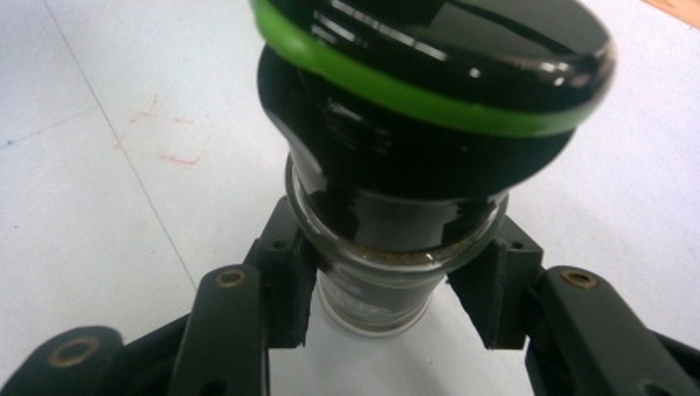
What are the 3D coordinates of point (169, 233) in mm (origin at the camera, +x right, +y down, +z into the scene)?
(-74, 15, 147)

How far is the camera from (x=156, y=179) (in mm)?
159

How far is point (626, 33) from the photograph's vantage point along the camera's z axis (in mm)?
205

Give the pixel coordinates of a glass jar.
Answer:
[375, 289]

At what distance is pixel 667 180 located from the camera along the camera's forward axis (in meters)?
0.157

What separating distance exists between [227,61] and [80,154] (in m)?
0.085

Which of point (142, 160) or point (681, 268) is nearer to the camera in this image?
point (681, 268)

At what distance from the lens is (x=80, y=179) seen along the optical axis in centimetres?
16.0

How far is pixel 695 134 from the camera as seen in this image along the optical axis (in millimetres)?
169

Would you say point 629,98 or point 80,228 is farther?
point 629,98

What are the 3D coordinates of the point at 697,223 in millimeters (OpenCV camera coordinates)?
(143, 11, 147)

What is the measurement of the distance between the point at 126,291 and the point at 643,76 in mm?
265

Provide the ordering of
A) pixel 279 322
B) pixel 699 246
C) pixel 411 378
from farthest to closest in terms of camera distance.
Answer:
1. pixel 699 246
2. pixel 411 378
3. pixel 279 322

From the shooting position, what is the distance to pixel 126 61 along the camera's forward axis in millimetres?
197

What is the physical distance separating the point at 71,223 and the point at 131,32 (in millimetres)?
124

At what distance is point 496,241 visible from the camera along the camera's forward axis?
7.3 centimetres

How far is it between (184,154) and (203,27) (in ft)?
0.305

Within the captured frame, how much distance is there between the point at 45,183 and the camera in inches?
6.23
